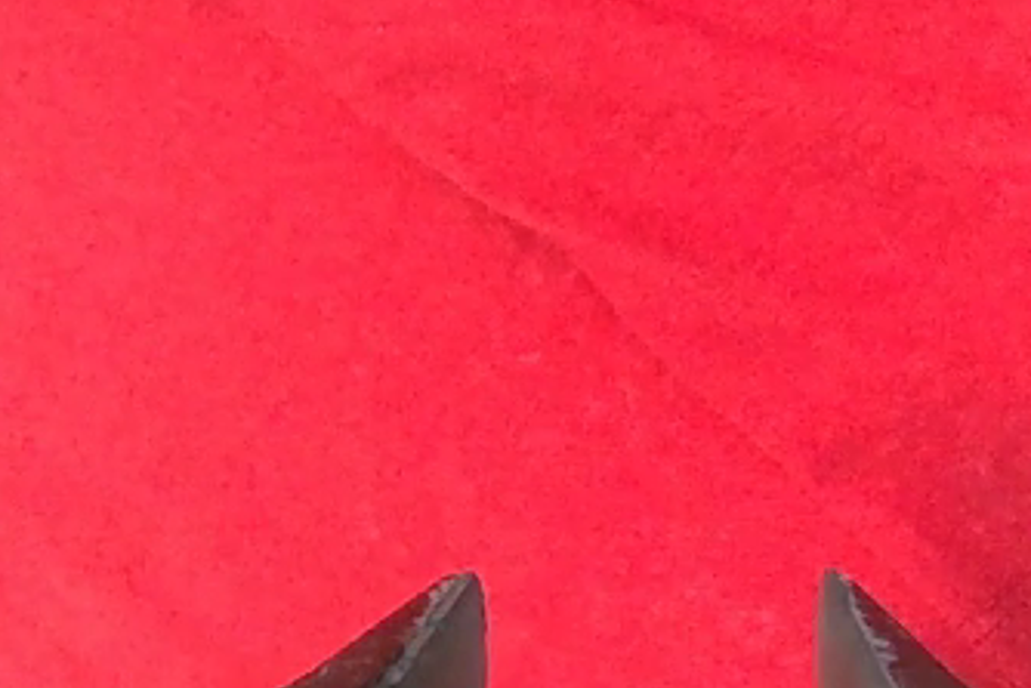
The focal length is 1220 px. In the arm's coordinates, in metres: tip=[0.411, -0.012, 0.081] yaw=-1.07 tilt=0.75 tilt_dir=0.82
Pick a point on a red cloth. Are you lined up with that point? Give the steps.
Red cloth: pixel (282, 171)
Where the gripper would land if lowered straight down: (768, 499)
Gap right in the picture ≈ -0.093 m
Gap up in the picture ≈ 0.058 m
Picture right, in the arm's axes = (cos(yaw), sin(yaw)) = (cos(-1.07), sin(-1.07)) = (0.480, -0.877)
Picture up, in the arm's axes = (-sin(yaw), cos(yaw)) = (0.877, 0.480)
Move = gap right × picture right + gap up × picture up = -0.093 × (0.480, -0.877) + 0.058 × (0.877, 0.480) = (0.006, 0.109) m
Goal = tip + move = (0.411, -0.012) + (0.006, 0.109) = (0.417, 0.097) m
Distance to move = √(0.006² + 0.109²) = 0.109 m
Lined up (within 0.02 m)? 0.109 ≥ 0.02, so no
